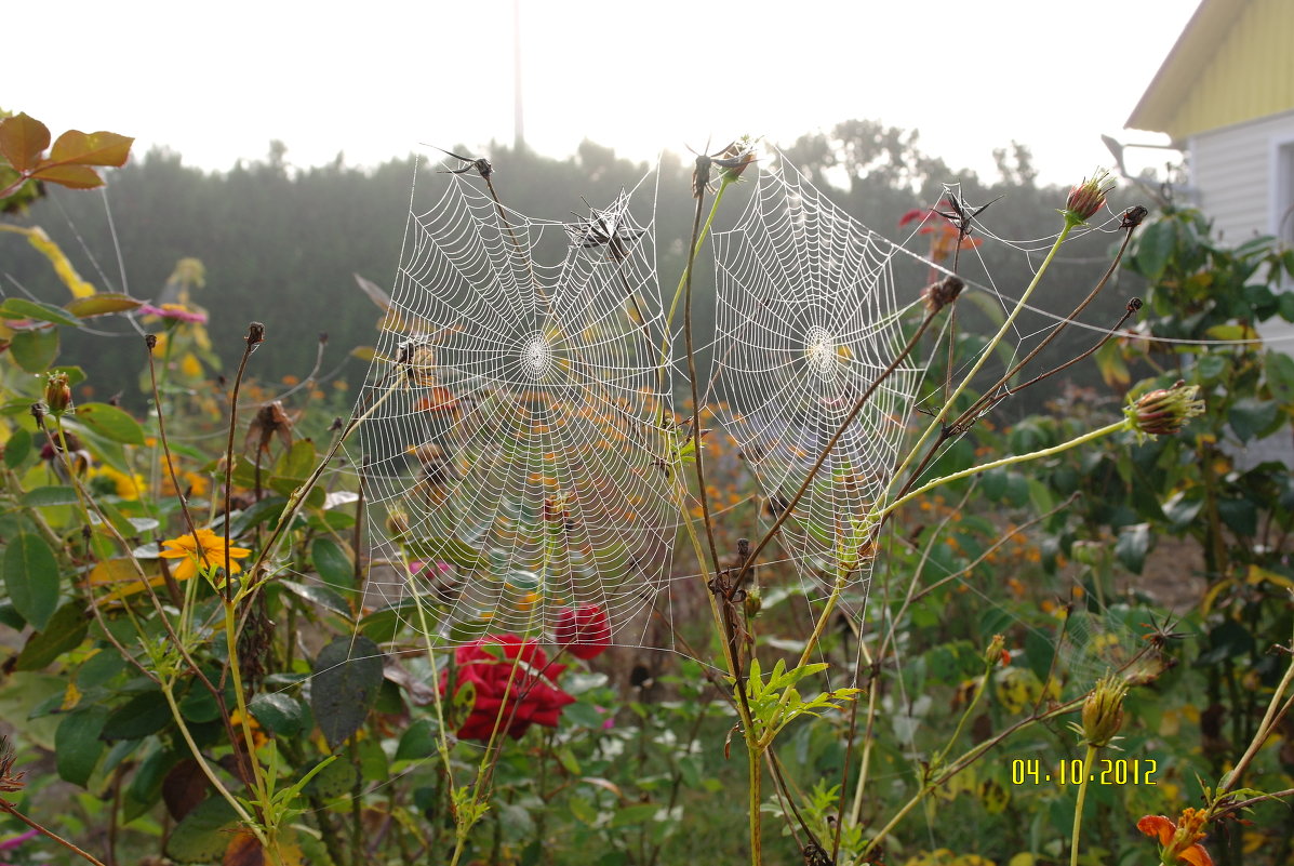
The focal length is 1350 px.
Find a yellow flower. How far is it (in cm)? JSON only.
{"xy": [202, 555], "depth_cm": 72.6}
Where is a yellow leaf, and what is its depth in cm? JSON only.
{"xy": [91, 148], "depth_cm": 85.7}
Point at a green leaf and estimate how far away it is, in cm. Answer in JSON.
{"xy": [345, 687], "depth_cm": 84.0}
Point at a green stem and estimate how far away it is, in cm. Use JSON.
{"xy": [984, 356], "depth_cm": 63.6}
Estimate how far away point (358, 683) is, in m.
0.843
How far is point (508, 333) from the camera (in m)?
1.220
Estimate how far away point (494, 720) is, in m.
0.965
